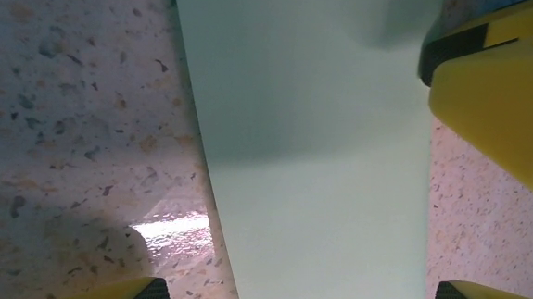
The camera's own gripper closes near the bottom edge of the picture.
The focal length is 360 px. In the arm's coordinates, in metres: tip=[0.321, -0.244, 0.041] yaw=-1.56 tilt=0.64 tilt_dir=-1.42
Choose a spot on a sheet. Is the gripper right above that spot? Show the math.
Sheet: pixel (315, 173)
Going straight down, the gripper lands at: (247, 242)
Gap right in the image ≈ 0.027 m
Gap up in the image ≈ 0.018 m
Image right, in the arm's axes = (cos(yaw), sin(yaw)) = (cos(-1.56), sin(-1.56)) = (0.011, -1.000)
Image up, in the arm's axes = (-sin(yaw), cos(yaw)) = (1.000, 0.011)
Move = gap right * image right + gap up * image up = 0.027 * (0.011, -1.000) + 0.018 * (1.000, 0.011) = (0.018, -0.027) m
Target = tip + move = (0.321, -0.244) + (0.018, -0.027) = (0.339, -0.271) m
Length of the move = sqrt(0.018^2 + (-0.027)^2) = 0.032 m
Lined up (within 0.02 m)? 0.032 >= 0.02, so no
